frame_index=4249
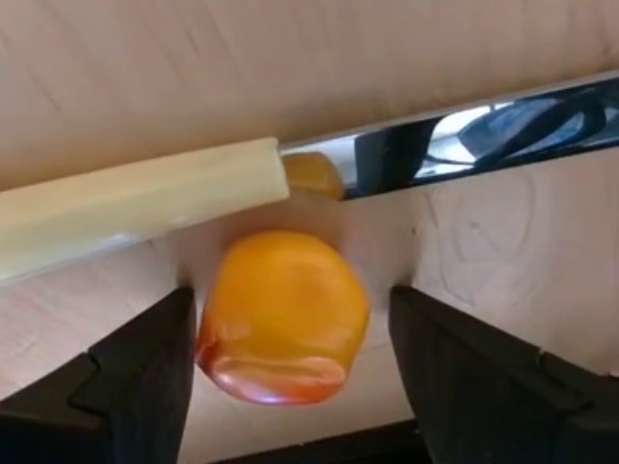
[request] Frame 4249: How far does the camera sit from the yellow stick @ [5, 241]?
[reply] 7.4 cm
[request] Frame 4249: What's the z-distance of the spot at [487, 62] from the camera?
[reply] 7.2 cm
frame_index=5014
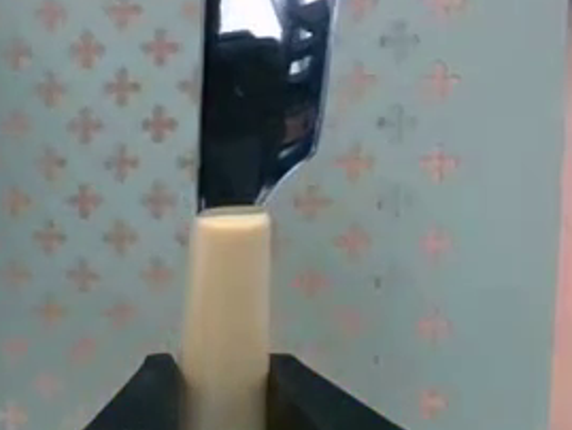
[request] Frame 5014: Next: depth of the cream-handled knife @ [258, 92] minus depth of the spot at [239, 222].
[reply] 4.3 cm
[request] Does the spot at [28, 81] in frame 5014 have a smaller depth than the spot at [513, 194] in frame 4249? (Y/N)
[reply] N
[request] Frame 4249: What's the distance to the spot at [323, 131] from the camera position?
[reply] 7.5 cm
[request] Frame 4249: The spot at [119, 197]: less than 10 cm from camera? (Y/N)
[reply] Y
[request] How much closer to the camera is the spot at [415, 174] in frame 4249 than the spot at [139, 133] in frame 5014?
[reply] 5.8 cm
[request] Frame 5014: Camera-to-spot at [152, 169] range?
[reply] 14.0 cm
